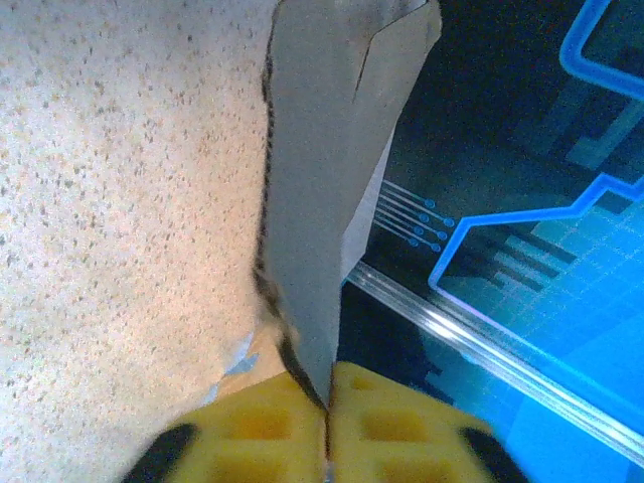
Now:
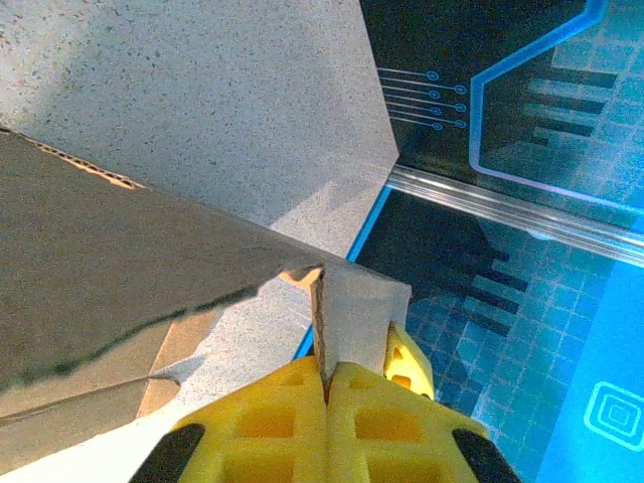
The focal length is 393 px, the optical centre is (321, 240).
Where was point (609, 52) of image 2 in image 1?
[577, 240]
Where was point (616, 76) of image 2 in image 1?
[575, 257]
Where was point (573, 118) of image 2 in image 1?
[531, 274]
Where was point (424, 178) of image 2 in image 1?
[379, 279]
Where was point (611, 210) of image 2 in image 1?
[531, 352]
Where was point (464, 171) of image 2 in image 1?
[418, 284]
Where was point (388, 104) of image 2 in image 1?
[378, 210]
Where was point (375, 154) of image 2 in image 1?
[351, 249]
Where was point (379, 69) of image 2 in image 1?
[384, 182]
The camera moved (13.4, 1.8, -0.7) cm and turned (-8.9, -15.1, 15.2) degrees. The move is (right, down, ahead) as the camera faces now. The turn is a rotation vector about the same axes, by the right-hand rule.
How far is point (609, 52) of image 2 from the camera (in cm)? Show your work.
In image 1: (577, 240)
Lens distortion: small
With the camera's turn undone = (577, 240) rotated by (8.9, 15.1, -15.2) degrees = (749, 67)
Shift in x = 749 − 609 = 140 px
Pixels from centre = 749 − 321 = 428 px
Depth = (focal length × move right − pixels from centre × move ahead) ÷ shift = (393 × 13.4 − 428 × (-0.7)) ÷ 140 = (5266.2 − (-299.6)) ÷ 140 = 5565.8 ÷ 140 = 39.8 cm
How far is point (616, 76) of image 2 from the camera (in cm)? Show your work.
In image 1: (575, 257)
Lens distortion: small
With the camera's turn undone = (575, 257) rotated by (8.9, 15.1, -15.2) degrees = (749, 90)
Shift in x = 749 − 616 = 133 px
Pixels from centre = 749 − 321 = 428 px
Depth = (focal length × move right − pixels from centre × move ahead) ÷ shift = (393 × 13.4 − 428 × (-0.7)) ÷ 133 = (5266.2 − (-299.6)) ÷ 133 = 5565.8 ÷ 133 = 41.8 cm
